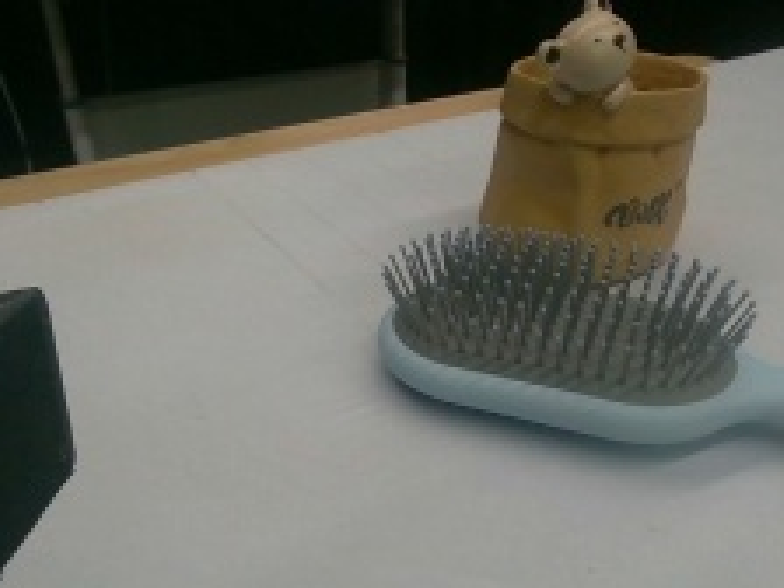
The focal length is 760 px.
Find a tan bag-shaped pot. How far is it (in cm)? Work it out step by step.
Pixel: (589, 180)
Edges: (500, 125), (689, 165)
Span in the image = sqrt((689 - 500)**2 + (165 - 125)**2) = 193 px
Actual span ~ 7.4 cm
Distance = focal length * actual span / span in the image = 760 * 7.4 / 193 = 29.1 cm
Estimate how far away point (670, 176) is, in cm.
28.9
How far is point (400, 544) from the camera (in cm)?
19.9
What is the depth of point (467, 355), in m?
0.23
